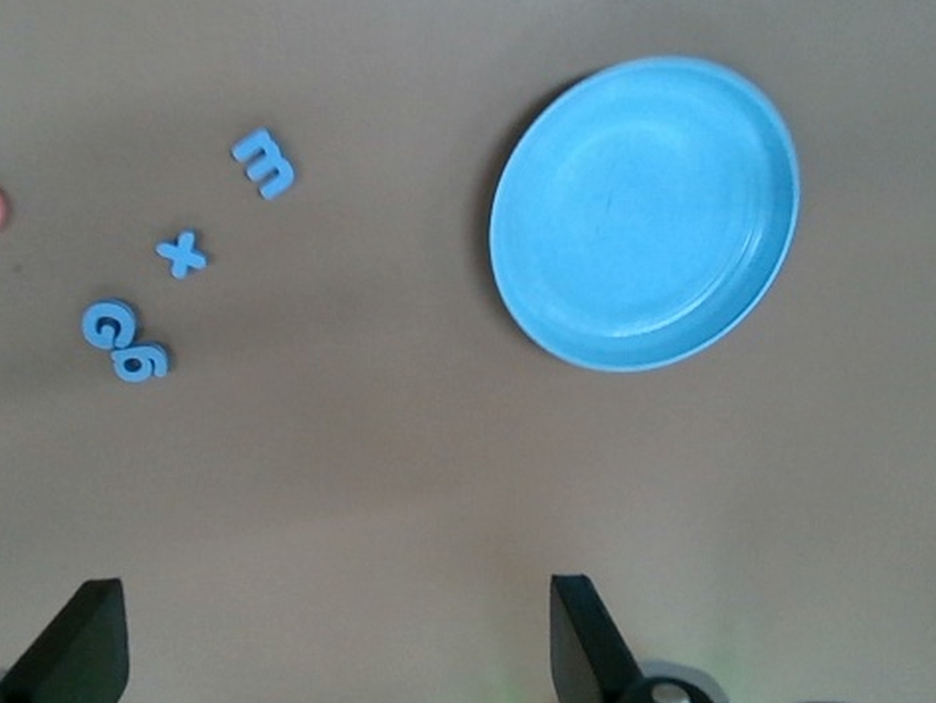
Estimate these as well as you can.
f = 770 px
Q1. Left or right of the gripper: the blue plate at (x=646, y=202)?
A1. right

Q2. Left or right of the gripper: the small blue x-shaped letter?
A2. left

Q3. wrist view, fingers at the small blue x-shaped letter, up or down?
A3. up

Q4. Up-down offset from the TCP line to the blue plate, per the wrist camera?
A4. up 94 millimeters

